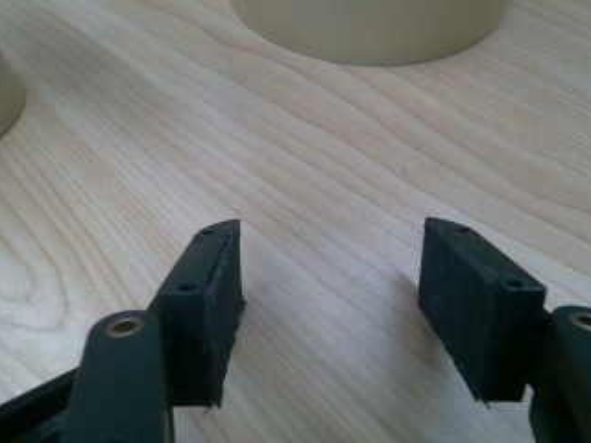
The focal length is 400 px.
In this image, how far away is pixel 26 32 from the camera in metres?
0.172

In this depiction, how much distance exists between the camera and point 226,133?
0.140 metres

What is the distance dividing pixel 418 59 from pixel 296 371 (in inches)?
4.94

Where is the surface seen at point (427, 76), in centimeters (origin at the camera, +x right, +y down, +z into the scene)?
(5.1, -5.6, 15.4)

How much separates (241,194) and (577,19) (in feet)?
0.551

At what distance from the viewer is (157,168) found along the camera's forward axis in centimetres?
13.2

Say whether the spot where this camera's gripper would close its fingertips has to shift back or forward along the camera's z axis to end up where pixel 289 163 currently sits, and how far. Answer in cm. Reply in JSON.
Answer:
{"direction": "forward", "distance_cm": 2.0}

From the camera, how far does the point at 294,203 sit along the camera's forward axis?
12.4 cm

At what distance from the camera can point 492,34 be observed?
0.168 metres

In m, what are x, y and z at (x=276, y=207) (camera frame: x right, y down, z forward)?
(-0.006, -0.004, 0.124)

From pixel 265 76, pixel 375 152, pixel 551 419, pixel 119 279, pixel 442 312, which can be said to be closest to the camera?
pixel 551 419

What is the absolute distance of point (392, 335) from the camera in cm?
10.3

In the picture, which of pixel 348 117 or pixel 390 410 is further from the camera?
pixel 348 117

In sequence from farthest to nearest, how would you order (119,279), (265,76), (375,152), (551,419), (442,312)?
(265,76)
(375,152)
(119,279)
(442,312)
(551,419)

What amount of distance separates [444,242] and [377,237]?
37 millimetres

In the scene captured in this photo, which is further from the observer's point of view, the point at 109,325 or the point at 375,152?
the point at 375,152

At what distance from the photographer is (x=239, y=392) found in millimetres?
96

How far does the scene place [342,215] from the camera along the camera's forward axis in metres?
0.122

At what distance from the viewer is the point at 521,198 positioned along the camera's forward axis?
0.124 m

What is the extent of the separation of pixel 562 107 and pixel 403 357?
0.370 ft

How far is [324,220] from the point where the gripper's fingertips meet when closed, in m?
0.011

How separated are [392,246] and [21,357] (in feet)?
0.334

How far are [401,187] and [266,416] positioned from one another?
0.077 meters

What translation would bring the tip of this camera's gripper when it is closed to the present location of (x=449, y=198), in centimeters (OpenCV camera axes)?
(3.8, -1.4, 1.2)

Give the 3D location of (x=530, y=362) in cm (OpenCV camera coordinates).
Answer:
(3.9, 2.4, 6.6)

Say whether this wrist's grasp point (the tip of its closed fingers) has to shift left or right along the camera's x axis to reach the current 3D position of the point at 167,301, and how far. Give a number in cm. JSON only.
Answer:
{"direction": "left", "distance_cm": 3.0}

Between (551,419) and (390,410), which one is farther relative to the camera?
(390,410)
